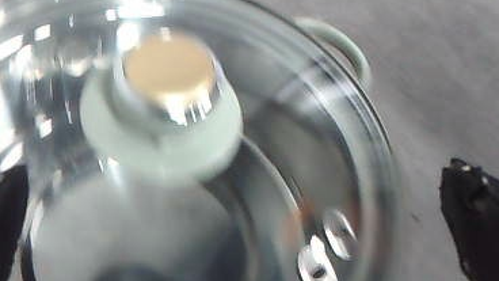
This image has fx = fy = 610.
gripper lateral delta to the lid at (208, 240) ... 2.0 cm to the left.
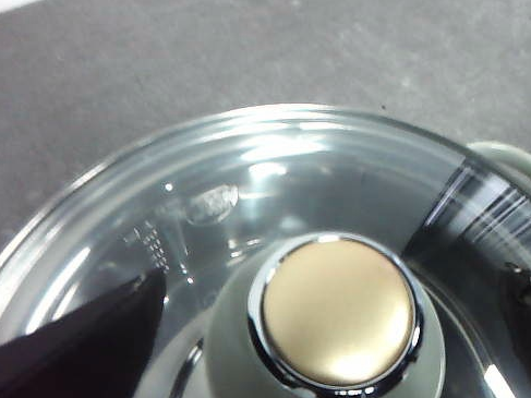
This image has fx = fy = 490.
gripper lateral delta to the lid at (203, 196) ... 6.0 cm to the left.
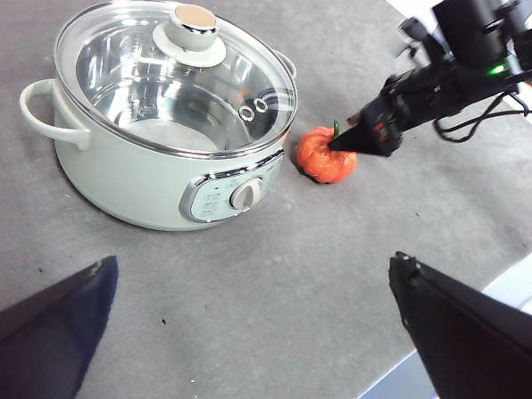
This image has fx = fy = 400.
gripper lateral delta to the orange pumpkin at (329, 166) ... 9.9 cm to the right.
